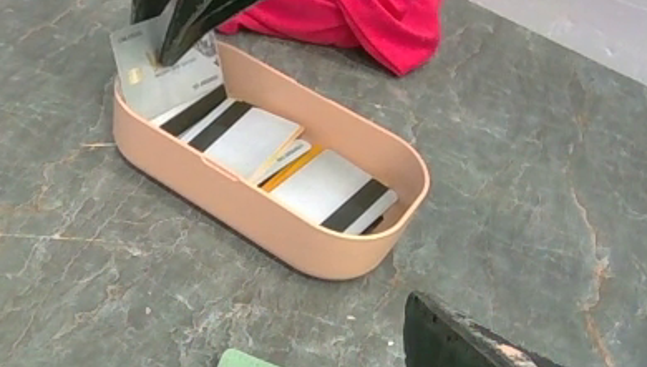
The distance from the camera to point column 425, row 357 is 0.137 meters.
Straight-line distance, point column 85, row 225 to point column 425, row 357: 0.292 meters.
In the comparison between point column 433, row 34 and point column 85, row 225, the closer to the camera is point column 85, row 225.
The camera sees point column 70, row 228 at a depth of 0.381 meters.
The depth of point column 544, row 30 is 0.697 meters.
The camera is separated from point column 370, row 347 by 0.381 meters.
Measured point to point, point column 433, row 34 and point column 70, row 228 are 0.329 meters apart.
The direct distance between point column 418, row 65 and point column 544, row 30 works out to 0.180 meters.
